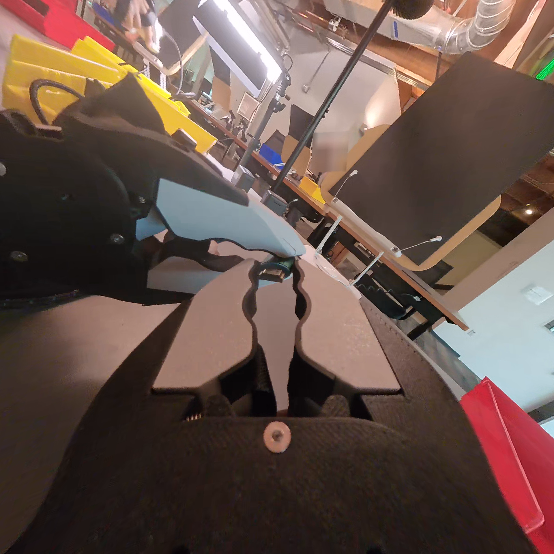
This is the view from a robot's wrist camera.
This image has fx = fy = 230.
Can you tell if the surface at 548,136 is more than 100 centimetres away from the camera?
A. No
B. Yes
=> A
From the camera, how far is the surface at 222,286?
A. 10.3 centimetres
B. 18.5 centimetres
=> A
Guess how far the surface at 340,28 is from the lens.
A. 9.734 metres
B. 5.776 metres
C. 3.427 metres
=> C
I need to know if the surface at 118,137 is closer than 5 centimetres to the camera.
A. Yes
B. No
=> B
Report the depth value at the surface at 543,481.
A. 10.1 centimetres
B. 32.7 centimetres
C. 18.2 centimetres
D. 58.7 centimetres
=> B
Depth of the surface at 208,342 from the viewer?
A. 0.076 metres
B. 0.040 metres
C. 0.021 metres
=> A
